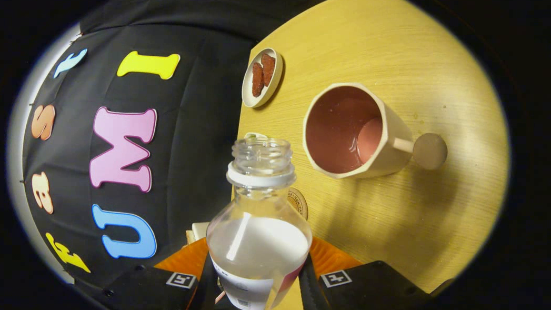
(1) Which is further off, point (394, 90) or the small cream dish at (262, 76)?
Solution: the small cream dish at (262, 76)
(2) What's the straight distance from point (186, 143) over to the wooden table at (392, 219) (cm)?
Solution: 66.5 cm
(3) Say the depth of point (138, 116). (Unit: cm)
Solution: 49.5 cm
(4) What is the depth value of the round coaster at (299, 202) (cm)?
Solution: 29.7 cm
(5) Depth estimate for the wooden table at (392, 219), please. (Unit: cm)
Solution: 15.9 cm
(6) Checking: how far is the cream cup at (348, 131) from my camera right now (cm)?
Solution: 18.7 cm
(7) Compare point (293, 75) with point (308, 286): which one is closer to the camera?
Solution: point (308, 286)
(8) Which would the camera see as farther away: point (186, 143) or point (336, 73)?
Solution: point (186, 143)
